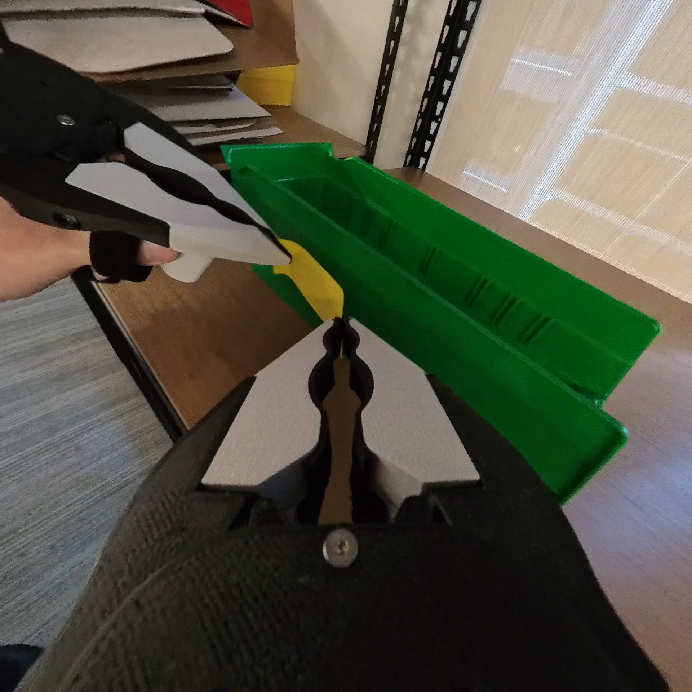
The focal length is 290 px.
Could you estimate how far the spot at <608, 429> is from the camera?

10.5 cm.

Compute the depth difference, the spot at <124, 429> minus the spot at <673, 452>.

105.7 cm.

Between the spot at <375, 202> and the spot at <124, 429>, what's the distance?

152.5 cm.

Order the spot at <420, 45> and the spot at <651, 354> by distance to the camera: which is closest?

The spot at <651, 354>.

For the spot at <618, 594> and the spot at <375, 202>, whose distance to the camera is larger?

The spot at <375, 202>.

